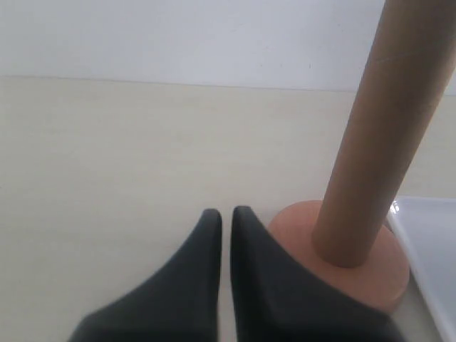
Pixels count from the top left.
Question: Sideways move to line up with the holder located at (x=296, y=221), please.
[A] left: 6.6 centimetres [B] right: 6.6 centimetres
Answer: [B]

Question: how much left or right till im lined up with the tray located at (x=431, y=243)
[A] right: 20.3 centimetres [B] left: 20.3 centimetres
Answer: [A]

Question: Still short of the holder located at (x=296, y=221) after the jaws advance 50 centimetres straight ahead?
[A] No [B] Yes
Answer: [A]

